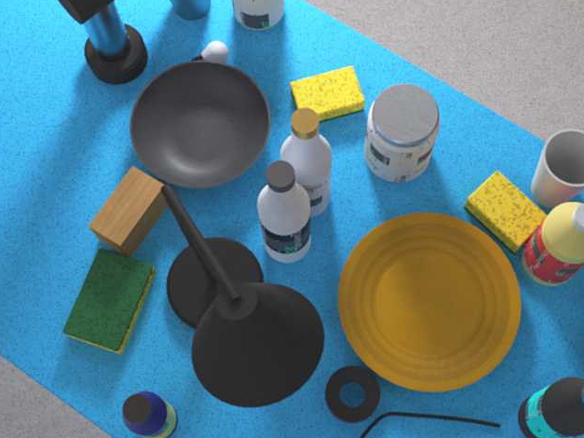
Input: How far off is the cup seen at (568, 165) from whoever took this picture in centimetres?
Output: 110.5
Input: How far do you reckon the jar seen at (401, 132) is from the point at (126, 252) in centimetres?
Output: 37.2
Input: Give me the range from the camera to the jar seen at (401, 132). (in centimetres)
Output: 102.5
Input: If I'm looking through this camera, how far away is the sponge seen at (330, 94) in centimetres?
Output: 115.0
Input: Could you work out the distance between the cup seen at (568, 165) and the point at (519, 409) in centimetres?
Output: 31.7
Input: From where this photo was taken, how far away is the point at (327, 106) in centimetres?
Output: 114.4
